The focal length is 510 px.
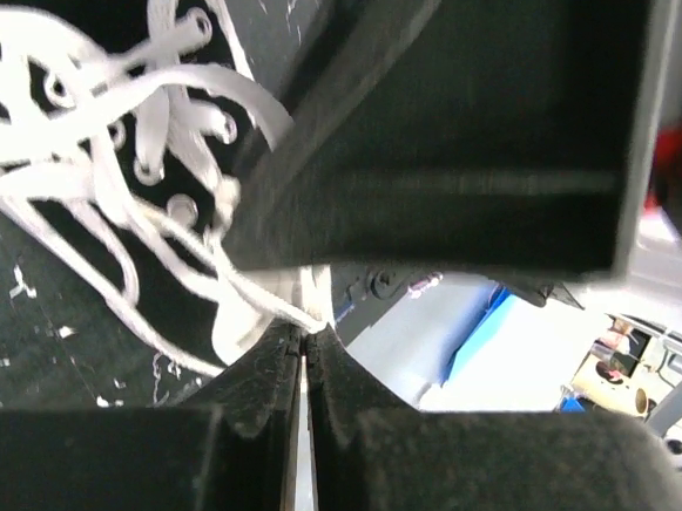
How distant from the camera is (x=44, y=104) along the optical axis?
4.79 inches

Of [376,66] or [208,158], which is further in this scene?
[208,158]

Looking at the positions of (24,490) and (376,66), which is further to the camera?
(376,66)

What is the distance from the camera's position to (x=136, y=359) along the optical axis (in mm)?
259

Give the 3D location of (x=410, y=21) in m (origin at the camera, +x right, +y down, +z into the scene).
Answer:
(0.010, -0.033, 0.071)

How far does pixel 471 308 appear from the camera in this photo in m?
0.84

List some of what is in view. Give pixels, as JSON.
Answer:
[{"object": "laces", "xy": [56, 118]}]

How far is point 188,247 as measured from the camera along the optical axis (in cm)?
15.2

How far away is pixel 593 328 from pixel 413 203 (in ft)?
10.27

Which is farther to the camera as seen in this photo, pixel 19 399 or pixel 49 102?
pixel 19 399

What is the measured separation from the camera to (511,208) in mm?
98

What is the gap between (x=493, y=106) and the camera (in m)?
0.09

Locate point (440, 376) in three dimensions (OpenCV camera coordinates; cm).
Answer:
(17.5, 21.5, 91.1)

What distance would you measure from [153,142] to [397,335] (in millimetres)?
485

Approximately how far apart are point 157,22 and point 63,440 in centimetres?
12.8

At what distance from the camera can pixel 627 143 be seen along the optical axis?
2.96 inches

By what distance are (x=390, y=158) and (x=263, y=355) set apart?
0.04m

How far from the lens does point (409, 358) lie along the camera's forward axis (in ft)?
2.21
